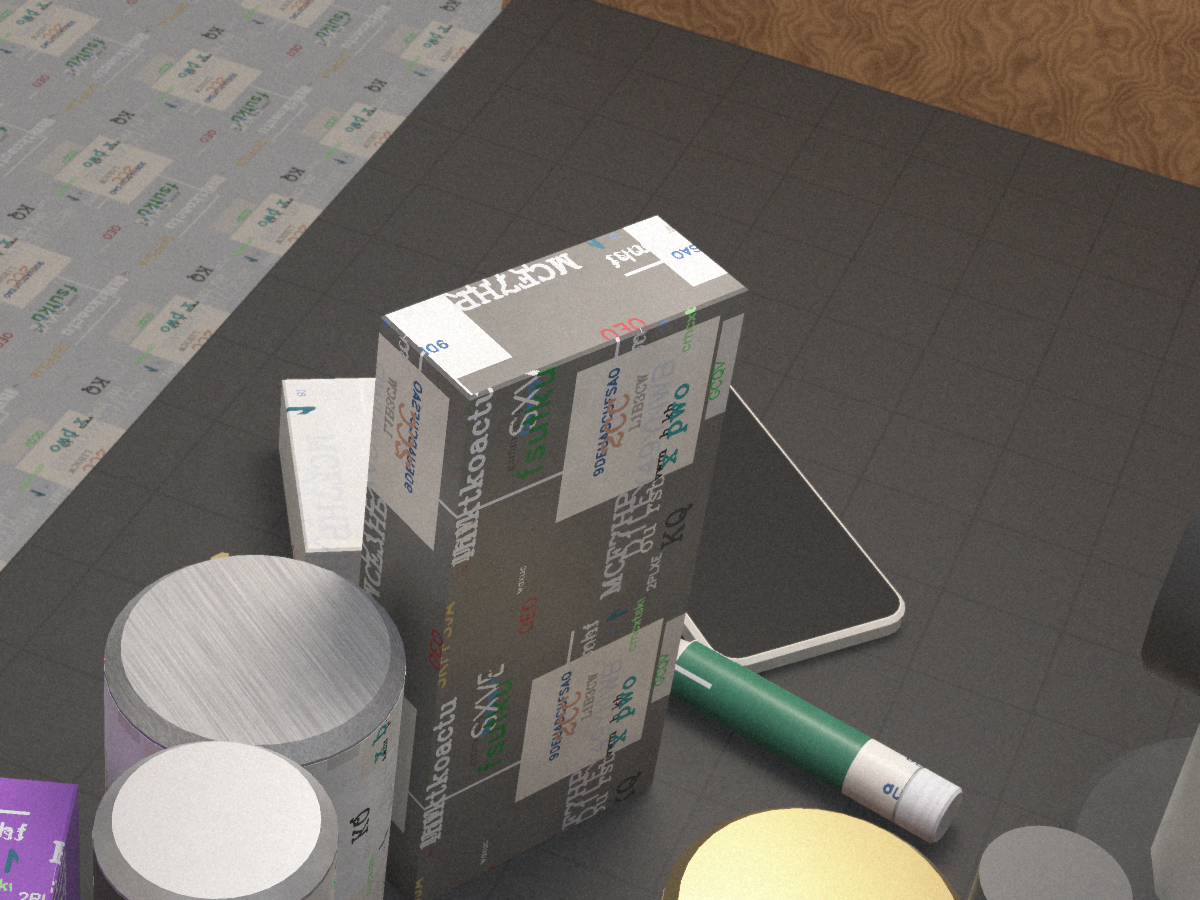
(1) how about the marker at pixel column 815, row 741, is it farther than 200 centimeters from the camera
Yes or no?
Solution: no
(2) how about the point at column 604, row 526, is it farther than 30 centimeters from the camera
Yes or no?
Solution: yes
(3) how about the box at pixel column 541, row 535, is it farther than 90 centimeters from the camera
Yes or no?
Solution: no
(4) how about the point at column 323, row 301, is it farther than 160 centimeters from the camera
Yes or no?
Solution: no
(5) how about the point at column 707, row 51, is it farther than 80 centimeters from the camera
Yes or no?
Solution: yes
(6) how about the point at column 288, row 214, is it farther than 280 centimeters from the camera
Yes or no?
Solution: no
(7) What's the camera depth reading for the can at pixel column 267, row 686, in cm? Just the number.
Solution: 61.8
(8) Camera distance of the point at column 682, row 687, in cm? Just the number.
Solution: 77.4
